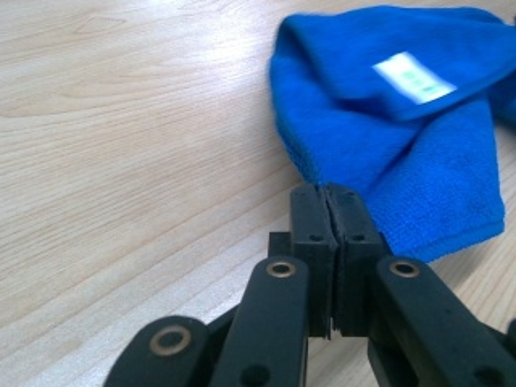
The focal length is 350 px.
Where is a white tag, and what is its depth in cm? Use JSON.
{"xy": [415, 81], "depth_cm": 17.8}
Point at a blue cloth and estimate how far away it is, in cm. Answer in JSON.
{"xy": [395, 145], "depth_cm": 16.6}
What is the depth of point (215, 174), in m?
0.17
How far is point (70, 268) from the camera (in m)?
0.14
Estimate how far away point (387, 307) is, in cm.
6.6
